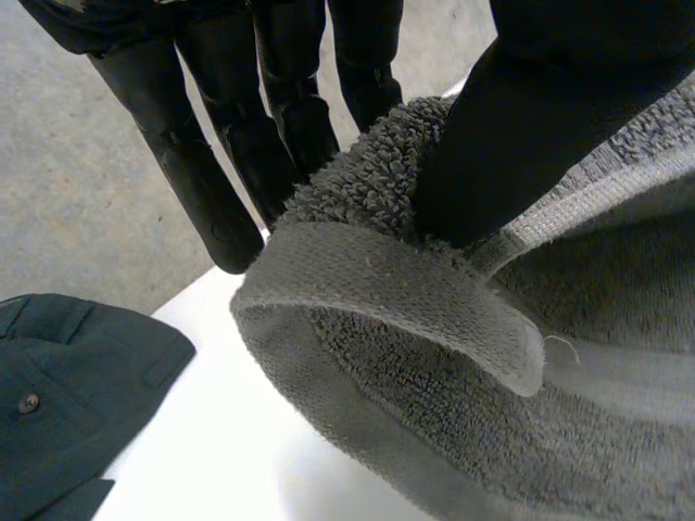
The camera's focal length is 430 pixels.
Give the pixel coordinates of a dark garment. (76, 392)
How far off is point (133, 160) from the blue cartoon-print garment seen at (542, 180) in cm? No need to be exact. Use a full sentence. This photo doesn't show any blue cartoon-print garment.
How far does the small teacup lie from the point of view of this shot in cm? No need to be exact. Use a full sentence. I don't see any small teacup in this image.
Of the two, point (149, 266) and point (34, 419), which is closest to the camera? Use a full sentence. Between point (149, 266) and point (34, 419), the one closer to the camera is point (34, 419).
